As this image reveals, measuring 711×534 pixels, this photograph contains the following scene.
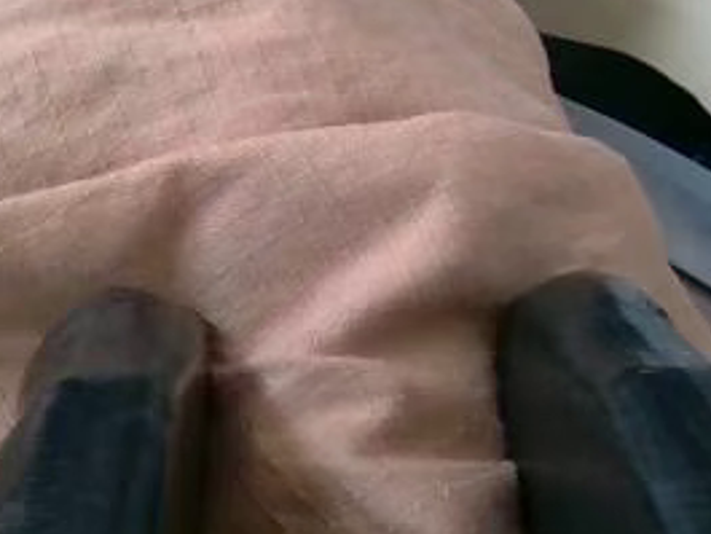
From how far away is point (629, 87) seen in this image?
0.445 meters

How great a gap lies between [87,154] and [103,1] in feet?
0.073

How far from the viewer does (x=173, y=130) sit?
109 mm

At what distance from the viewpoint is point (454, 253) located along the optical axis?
0.331ft

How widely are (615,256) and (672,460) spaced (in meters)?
0.041

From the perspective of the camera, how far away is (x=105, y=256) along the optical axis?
10.1cm

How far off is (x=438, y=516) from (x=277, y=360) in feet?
0.066

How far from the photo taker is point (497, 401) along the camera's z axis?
9.8cm

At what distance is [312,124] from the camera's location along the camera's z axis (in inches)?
4.37

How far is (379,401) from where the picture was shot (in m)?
0.093

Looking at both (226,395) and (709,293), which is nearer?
(226,395)

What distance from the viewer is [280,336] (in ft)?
0.321

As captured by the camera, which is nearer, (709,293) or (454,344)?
(454,344)

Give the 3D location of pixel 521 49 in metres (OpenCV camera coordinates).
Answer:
(0.023, -0.030, 0.153)

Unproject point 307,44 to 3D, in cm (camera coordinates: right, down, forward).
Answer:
(-0.5, -2.4, 11.9)

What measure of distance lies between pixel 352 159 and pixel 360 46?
2.2cm

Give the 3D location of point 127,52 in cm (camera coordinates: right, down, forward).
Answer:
(-2.5, -2.3, 11.6)

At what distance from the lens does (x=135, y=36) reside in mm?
117

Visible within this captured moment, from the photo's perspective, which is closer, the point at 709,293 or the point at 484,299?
the point at 484,299

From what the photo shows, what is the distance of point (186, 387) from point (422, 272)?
0.088 feet
